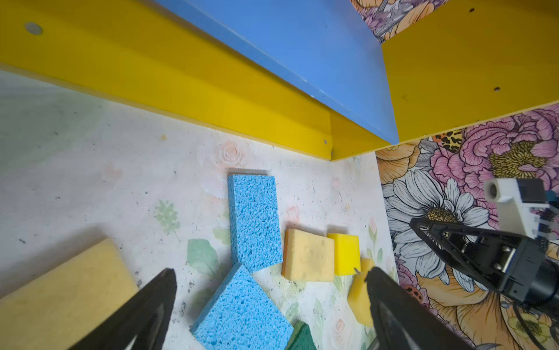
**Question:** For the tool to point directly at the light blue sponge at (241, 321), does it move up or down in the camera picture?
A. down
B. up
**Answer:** A

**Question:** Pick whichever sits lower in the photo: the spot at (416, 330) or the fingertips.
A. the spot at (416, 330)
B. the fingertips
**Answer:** A

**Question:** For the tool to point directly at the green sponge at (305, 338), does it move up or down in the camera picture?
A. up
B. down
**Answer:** B

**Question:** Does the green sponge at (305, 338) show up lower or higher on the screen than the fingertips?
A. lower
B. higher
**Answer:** A

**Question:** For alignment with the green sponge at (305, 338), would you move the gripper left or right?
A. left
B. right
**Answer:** B

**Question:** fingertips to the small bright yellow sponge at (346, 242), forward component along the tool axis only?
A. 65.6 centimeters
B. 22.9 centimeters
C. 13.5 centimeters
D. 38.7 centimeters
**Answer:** B

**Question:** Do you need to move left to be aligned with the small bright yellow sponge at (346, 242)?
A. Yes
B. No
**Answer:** B

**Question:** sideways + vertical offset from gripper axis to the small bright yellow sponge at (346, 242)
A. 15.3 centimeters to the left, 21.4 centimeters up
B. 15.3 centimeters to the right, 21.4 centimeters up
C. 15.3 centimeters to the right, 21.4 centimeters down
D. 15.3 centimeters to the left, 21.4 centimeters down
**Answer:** C

